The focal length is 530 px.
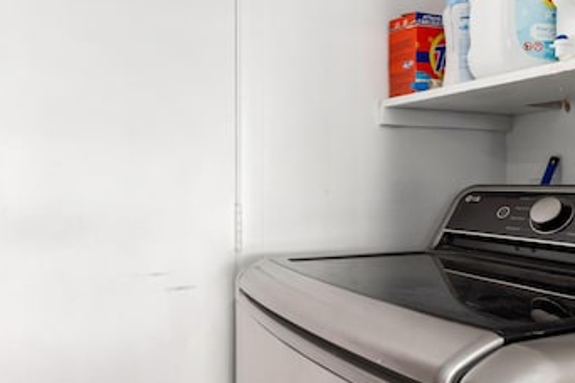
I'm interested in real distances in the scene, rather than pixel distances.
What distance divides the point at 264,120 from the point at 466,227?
54 cm

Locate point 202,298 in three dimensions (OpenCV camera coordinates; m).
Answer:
(-0.19, 0.24, 1.19)

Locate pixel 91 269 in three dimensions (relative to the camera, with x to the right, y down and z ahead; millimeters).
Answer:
(-408, 163, 1076)

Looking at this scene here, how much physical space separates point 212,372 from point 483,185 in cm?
78

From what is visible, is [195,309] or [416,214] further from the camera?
[416,214]

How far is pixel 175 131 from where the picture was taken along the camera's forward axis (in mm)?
1153

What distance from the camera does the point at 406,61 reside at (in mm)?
1349

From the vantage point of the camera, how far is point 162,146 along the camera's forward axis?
1.14 m

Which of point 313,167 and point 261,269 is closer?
point 261,269

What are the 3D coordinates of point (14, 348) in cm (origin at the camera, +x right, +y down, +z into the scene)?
(-54, 31, 101)

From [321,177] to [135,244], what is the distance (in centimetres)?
48

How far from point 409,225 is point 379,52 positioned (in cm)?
45

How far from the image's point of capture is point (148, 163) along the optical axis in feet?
3.70

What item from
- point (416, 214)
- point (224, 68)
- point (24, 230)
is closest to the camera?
point (24, 230)

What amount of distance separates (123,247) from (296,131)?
0.48m

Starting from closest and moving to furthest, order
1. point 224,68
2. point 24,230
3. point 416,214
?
point 24,230 < point 224,68 < point 416,214

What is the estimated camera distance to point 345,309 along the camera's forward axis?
74cm

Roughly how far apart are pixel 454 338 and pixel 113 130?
792 millimetres

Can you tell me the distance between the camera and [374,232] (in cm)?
138

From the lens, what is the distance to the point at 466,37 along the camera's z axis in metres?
1.26

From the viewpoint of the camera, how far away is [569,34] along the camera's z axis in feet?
3.26

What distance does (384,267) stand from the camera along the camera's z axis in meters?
1.09
